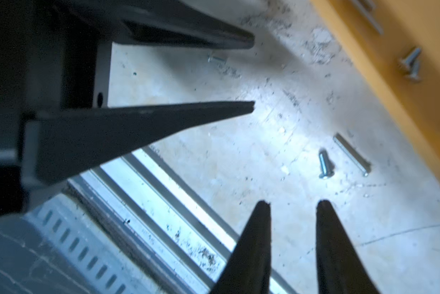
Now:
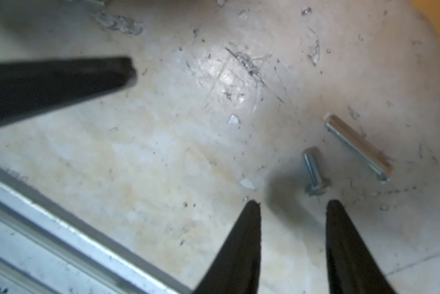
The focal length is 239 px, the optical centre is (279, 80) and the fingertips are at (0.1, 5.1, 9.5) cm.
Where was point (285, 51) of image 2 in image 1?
[314, 95]
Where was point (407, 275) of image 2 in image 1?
[380, 245]
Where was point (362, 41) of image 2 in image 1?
[356, 94]
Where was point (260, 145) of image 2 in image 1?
[295, 146]
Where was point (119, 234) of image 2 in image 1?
[203, 193]
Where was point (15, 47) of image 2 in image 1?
[172, 77]
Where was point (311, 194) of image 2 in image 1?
[322, 180]
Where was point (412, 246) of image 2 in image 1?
[383, 224]
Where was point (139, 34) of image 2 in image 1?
[237, 77]
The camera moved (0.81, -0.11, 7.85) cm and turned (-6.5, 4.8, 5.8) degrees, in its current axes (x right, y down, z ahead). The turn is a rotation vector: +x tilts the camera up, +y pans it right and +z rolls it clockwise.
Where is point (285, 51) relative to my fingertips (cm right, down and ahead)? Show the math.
In image 1: (314, 95)
Lens distortion: small, but non-square pixels can throw off triangulation
Depth ≈ 9.1 cm
Right of the camera = (x - centre x) × depth / focal length = (285 - 279) × 9.1 / 239 = 0.2 cm
Down from the camera = (y - centre y) × depth / focal length = (51 - 80) × 9.1 / 239 = -1.1 cm
From the fingertips = (right, down, depth) - fingertips = (0.2, -1.1, 9.1) - (0.1, 5.1, 9.5) = (0.1, -6.2, -0.4) cm
Would the fingertips close on that exact spot? no
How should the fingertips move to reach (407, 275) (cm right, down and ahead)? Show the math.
In image 1: (380, 245)
Lens distortion: small
With the camera's turn undone = (380, 245) rotated by (6.5, -4.8, -5.8) degrees = (365, 195)
Disparity in y = 195 - 275 = -80 px
Pixels from centre = 195 - 80 = 115 px
Depth = (focal length × move down - pixels from centre × move ahead) / disparity = (239 × (-0.11) - 115 × 7.85) / (-80) = (-26.29 - 902.75) / (-80) = -929.04 / (-80) = 11.6 cm
Right of the camera ≈ 6.2 cm
Down from the camera ≈ 8.8 cm
From the fingertips = (right, down, depth) - fingertips = (6.2, 8.8, 11.6) - (0.1, 5.1, 9.5) = (6.1, 3.7, 2.1) cm
Would the fingertips close on that exact spot? no
